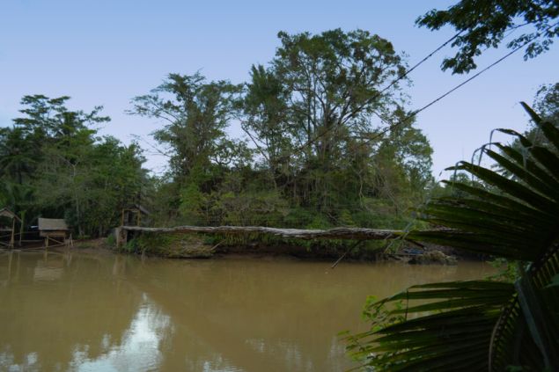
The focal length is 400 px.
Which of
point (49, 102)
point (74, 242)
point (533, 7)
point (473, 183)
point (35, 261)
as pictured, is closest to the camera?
point (473, 183)

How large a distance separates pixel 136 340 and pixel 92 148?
15.7 metres

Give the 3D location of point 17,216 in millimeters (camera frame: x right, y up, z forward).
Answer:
(-10617, -1247, 16047)

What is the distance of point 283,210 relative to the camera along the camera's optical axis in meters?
13.9

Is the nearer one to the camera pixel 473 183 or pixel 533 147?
pixel 533 147

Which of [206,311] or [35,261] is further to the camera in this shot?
[35,261]

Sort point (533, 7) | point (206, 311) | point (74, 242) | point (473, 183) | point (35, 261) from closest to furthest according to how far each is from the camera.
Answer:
point (473, 183) < point (533, 7) < point (206, 311) < point (35, 261) < point (74, 242)

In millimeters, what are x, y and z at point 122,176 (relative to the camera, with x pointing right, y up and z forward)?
(-6990, 432, 17688)

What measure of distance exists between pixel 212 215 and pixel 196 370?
433 inches

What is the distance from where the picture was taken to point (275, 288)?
9.19 meters

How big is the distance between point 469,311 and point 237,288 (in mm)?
8568

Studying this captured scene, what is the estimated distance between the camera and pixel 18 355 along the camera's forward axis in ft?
13.2

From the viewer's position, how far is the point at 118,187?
701 inches

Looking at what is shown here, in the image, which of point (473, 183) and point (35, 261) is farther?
point (35, 261)

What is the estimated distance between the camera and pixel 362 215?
48.3ft

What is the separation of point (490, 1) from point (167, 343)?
513 cm

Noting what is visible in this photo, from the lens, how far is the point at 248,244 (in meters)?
14.8

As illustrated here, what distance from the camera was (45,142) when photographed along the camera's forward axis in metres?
21.3

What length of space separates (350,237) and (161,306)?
4039 millimetres

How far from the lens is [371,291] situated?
8781mm

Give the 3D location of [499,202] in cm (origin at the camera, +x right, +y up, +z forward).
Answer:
(42, -3, 75)

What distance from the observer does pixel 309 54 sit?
49.4ft

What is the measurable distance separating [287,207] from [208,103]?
5781 millimetres
